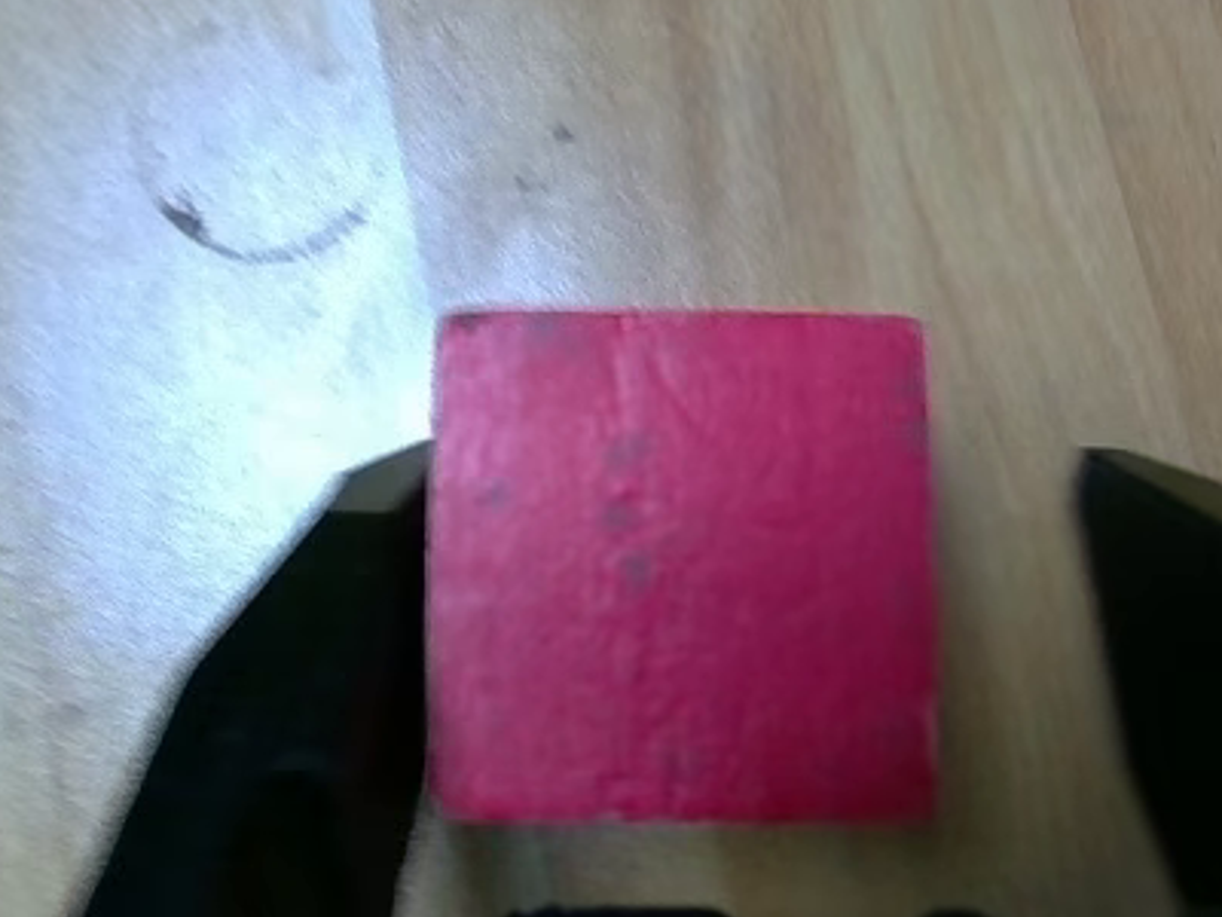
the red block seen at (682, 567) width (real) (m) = 0.040
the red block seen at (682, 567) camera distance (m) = 0.096
